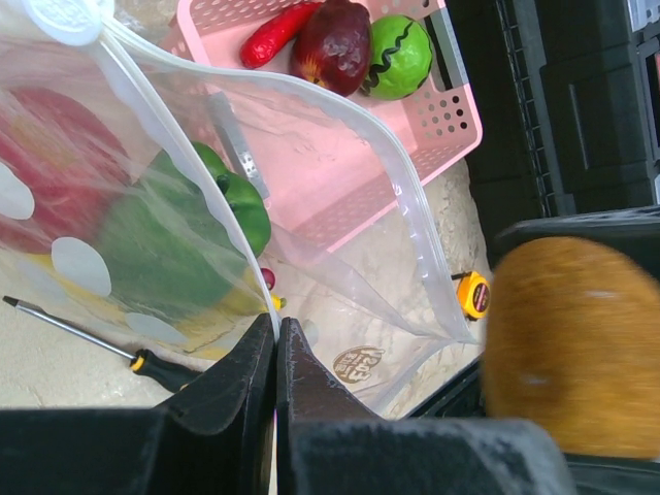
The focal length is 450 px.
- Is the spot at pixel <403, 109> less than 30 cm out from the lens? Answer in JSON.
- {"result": false}
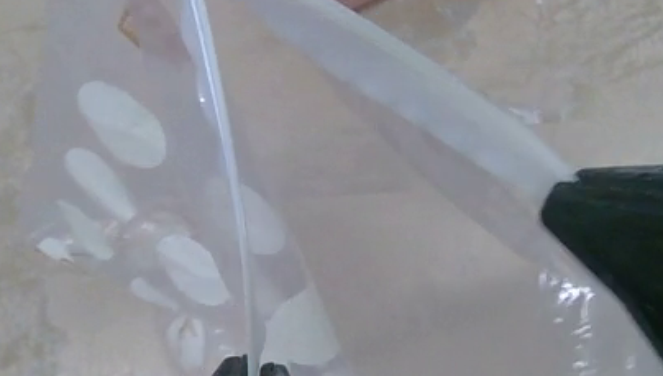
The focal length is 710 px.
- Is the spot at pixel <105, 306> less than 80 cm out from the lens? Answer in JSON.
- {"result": true}
